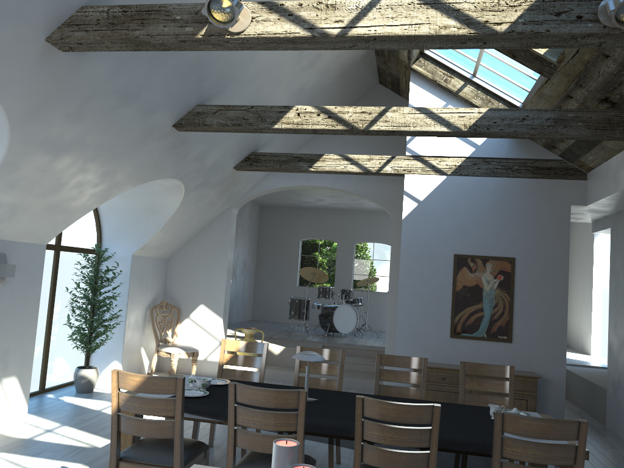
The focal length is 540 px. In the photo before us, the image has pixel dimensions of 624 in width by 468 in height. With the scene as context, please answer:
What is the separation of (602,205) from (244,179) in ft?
15.8

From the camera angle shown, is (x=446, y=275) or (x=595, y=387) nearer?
(x=446, y=275)

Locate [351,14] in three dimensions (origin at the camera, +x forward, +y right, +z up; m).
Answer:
(3.24, 0.24, 1.32)

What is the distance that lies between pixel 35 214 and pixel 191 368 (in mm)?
4177

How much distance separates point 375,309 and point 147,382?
34.2ft

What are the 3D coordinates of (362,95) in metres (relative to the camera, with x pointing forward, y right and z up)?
(8.50, 0.80, 2.17)

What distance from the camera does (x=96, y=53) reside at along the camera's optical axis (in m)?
4.01

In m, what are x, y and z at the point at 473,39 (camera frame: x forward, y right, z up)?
(3.16, 0.94, 1.14)

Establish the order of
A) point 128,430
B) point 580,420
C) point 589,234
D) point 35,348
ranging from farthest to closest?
point 589,234, point 35,348, point 128,430, point 580,420

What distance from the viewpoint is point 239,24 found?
11.0 feet

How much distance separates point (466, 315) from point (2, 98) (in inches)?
213

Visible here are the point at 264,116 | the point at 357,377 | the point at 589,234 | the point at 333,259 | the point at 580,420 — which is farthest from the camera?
the point at 333,259

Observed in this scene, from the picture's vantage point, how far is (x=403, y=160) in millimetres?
7074

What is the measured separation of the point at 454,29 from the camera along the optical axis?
3122mm

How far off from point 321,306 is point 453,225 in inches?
219

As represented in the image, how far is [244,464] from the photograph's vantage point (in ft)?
10.8

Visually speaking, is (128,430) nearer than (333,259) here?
Yes

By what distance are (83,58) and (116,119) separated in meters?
0.90

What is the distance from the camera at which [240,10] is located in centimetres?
305

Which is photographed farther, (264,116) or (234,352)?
(234,352)

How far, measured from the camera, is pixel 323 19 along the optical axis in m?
3.27

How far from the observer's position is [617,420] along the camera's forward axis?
667cm

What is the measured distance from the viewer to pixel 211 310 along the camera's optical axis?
28.4ft
